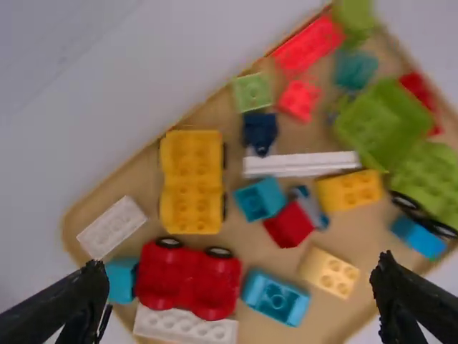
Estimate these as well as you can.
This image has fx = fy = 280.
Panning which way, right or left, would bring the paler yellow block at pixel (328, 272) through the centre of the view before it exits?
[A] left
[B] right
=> [B]
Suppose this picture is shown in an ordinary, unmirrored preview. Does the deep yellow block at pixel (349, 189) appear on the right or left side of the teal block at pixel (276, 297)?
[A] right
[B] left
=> [A]
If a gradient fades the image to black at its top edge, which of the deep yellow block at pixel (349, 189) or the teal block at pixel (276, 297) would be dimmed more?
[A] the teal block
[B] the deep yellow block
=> [B]
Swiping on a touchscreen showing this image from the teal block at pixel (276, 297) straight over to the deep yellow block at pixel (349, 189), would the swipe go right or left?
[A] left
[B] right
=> [B]
